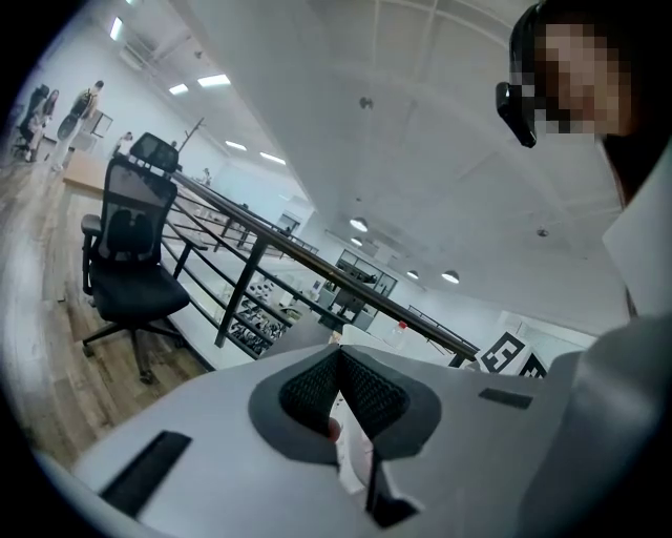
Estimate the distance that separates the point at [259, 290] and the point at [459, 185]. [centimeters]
roughly 567 cm
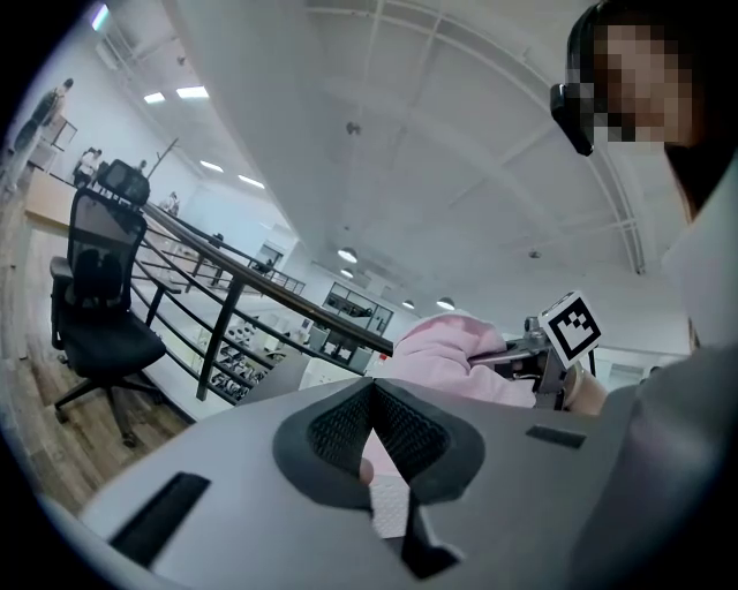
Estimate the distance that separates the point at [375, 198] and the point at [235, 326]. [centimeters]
roughly 473 cm
